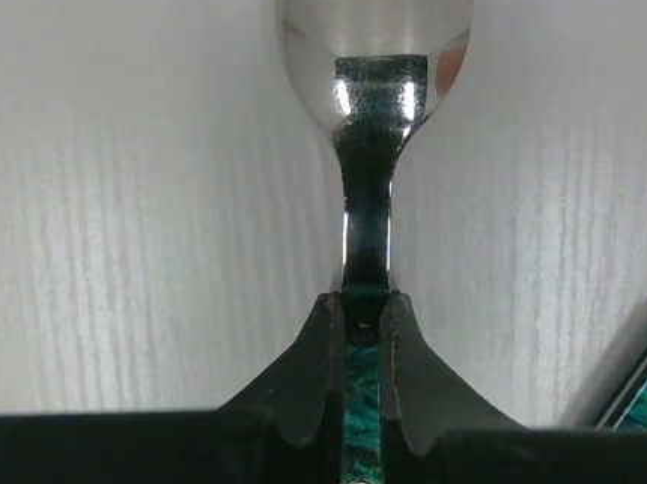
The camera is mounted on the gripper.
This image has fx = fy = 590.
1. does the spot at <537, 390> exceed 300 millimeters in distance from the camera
No
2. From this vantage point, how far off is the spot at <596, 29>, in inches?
About 5.2 inches
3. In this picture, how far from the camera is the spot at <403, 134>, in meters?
About 0.129 meters
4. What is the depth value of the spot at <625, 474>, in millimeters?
About 31 millimeters
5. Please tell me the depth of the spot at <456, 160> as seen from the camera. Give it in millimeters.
About 141 millimeters
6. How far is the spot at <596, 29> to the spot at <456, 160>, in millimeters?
About 44 millimeters
